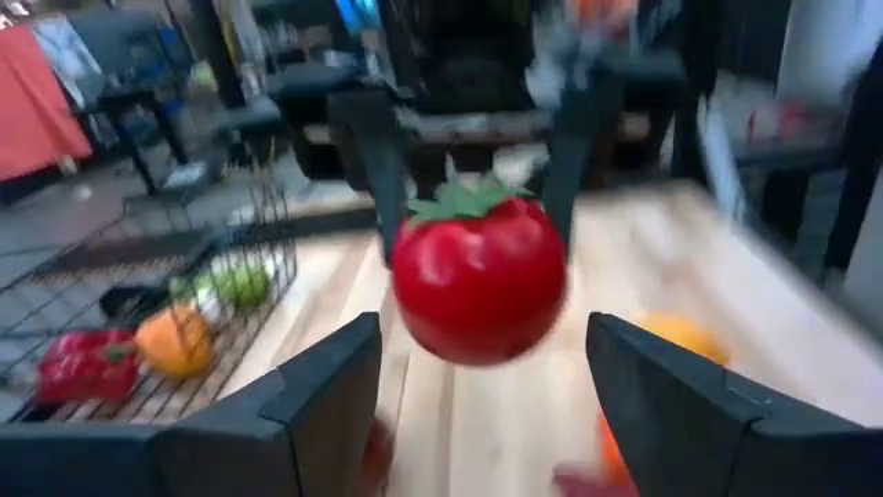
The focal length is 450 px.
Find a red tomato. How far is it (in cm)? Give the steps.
Pixel: (479, 267)
Edges: (401, 310), (564, 263)
Size in pixels = √((564 − 401)² + (310 − 263)²) = 170 px
Actual size ≈ 5.9 cm
Distance = focal length × actual size ÷ size in pixels = 450 × 5.9 ÷ 170 = 15.6 cm
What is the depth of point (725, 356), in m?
0.309
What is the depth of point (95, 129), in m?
5.021
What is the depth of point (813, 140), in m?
0.606
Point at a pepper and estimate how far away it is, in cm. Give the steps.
Pixel: (87, 367)
Edges: (86, 332), (88, 398)
Size in pixels = √((88 − 86)² + (398 − 332)²) = 66 px
Actual size ≈ 6.1 cm
Distance = focal length × actual size ÷ size in pixels = 450 × 6.1 ÷ 66 = 41.6 cm
